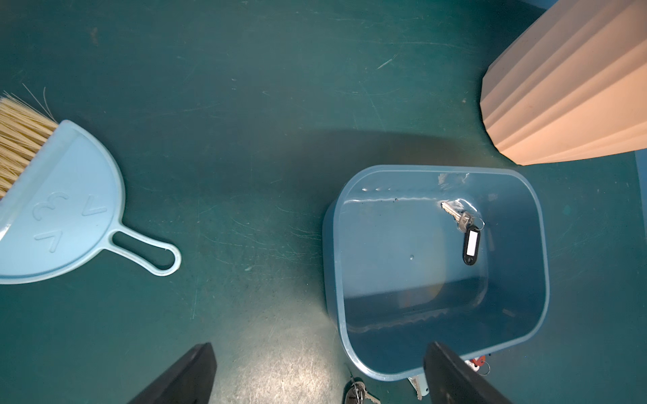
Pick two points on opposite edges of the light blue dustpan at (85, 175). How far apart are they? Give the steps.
True size ~ 9.5 cm
Edges: (83, 129), (90, 259)
Size in the image = sqrt((90 - 83)**2 + (259 - 129)**2) = 130 px
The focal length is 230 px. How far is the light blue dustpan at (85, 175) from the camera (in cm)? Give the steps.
Depth = focal length * true size / size in the image = 230 * 9.5 / 130 = 16.8 cm
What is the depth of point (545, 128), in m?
0.250
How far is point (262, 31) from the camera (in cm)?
23.2
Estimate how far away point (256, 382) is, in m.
0.209
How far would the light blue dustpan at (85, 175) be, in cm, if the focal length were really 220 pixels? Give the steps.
Depth = focal length * true size / size in the image = 220 * 9.5 / 130 = 16.1 cm
